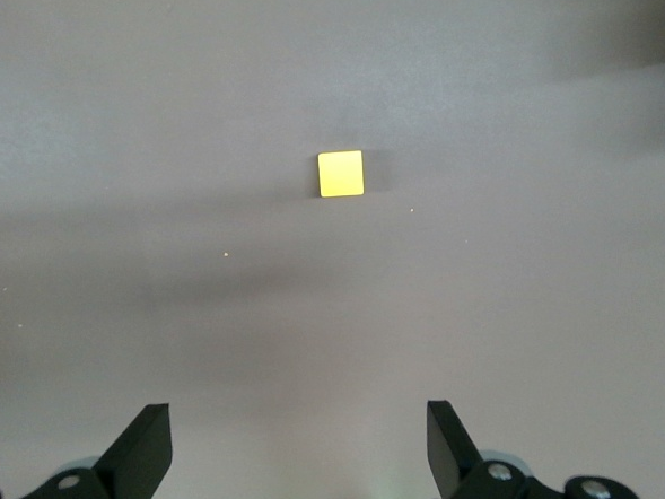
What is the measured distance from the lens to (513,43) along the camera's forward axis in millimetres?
505

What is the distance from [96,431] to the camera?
64.7 cm

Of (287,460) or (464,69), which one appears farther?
(287,460)

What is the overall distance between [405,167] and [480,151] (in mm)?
92

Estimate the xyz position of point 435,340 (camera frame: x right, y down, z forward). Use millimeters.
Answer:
(141, 125, 601)

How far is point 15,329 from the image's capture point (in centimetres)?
60.6

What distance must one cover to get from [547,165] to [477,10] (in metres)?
0.20

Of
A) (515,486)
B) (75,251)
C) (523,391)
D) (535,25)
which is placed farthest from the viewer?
(523,391)

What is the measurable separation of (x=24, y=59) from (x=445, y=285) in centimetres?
59.2

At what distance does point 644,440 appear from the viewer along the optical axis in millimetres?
635

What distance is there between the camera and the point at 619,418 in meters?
0.63

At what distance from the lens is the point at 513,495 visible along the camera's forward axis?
3.79 inches

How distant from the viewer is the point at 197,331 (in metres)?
0.60

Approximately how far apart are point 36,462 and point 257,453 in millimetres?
346

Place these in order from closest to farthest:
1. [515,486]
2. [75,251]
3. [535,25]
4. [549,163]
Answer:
[515,486]
[535,25]
[549,163]
[75,251]

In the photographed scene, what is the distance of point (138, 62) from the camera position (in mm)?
516

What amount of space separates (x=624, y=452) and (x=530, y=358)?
0.713 ft

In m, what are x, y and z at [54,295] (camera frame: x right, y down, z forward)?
(-0.382, 0.063, 0.592)

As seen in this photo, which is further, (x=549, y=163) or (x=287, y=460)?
(x=287, y=460)

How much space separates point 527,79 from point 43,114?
58.9 centimetres

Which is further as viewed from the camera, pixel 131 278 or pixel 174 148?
pixel 131 278

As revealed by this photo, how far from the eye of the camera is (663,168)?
0.54 m

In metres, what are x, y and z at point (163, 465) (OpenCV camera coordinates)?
(-0.056, 0.072, 0.143)
